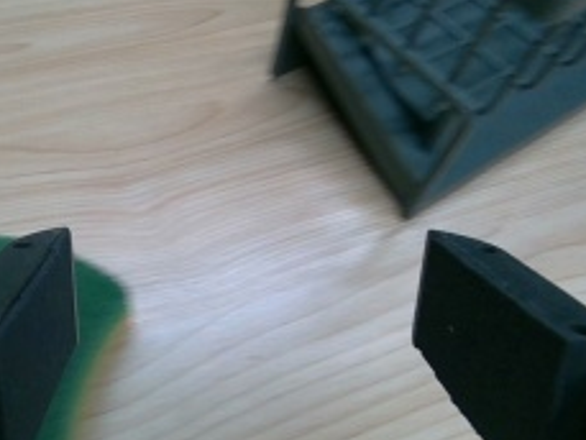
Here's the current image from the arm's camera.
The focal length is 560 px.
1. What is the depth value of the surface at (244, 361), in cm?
It's 19.0 centimeters away.
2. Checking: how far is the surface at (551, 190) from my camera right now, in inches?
Looks like 10.6 inches.
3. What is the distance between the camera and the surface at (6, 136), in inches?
Roughly 8.4 inches from the viewpoint.
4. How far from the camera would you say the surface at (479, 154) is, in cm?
Maybe 25.2 centimeters.
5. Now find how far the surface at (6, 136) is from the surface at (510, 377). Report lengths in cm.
20.5 centimeters or so.
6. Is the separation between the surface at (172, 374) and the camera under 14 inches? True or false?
true
